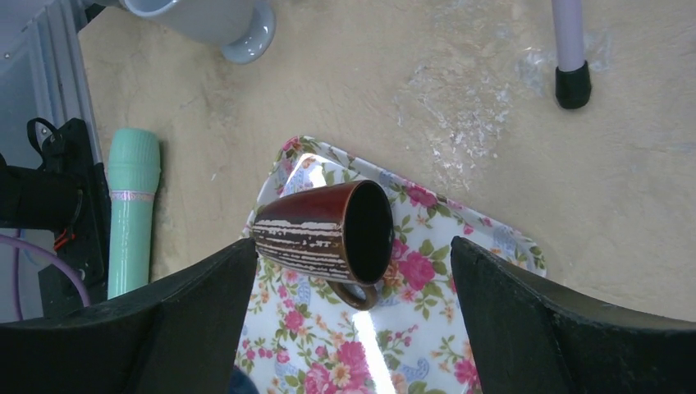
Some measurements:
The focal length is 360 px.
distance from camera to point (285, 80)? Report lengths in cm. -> 32.0
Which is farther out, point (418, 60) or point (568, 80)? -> point (418, 60)
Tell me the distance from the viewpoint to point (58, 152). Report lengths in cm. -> 41.0
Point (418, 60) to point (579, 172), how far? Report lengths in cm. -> 13.9
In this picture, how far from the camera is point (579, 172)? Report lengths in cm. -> 22.3
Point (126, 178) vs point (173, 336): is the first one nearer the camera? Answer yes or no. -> no
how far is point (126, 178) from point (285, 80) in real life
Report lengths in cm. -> 17.3
